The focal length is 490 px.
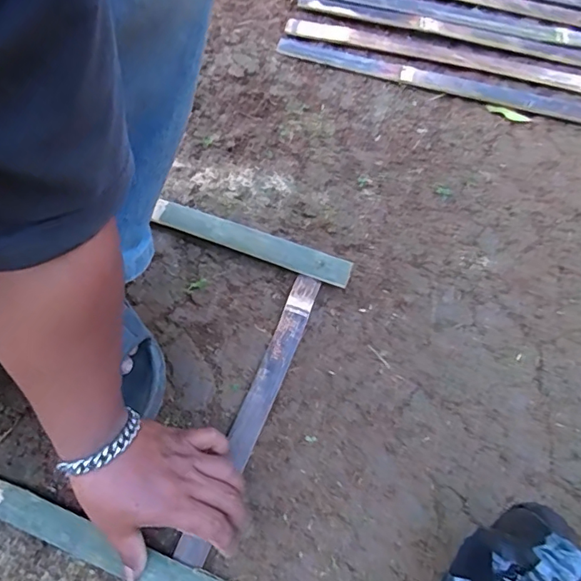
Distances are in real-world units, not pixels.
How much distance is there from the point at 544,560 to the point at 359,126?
21.65 inches

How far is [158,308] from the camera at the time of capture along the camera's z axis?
0.539m

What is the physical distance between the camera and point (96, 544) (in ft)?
1.417

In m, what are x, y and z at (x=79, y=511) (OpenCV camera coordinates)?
(-0.195, 0.203, 0.448)

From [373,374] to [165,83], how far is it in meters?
0.356

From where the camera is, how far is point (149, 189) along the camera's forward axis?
1.261 feet

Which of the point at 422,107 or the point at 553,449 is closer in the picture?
the point at 553,449

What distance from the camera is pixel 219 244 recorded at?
0.570m

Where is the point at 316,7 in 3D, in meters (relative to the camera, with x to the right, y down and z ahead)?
(0.038, -0.431, 0.744)

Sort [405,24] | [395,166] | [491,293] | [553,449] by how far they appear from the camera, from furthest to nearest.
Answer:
[405,24]
[395,166]
[491,293]
[553,449]

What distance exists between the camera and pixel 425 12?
0.745 meters

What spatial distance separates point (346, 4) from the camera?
0.745 metres

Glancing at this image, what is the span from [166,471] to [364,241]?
1.133ft

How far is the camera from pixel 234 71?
690mm

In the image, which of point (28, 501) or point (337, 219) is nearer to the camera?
point (28, 501)

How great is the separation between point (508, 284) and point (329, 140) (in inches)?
11.45

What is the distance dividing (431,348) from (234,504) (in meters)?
0.268

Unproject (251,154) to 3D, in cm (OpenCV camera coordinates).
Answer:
(-5.2, -17.9, 63.9)

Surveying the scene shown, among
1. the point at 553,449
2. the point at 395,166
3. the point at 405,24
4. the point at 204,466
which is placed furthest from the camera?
the point at 405,24

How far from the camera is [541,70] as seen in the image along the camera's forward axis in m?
0.713

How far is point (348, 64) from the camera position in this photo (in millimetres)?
704

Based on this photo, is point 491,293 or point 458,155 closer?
point 491,293

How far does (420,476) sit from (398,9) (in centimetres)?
66.6
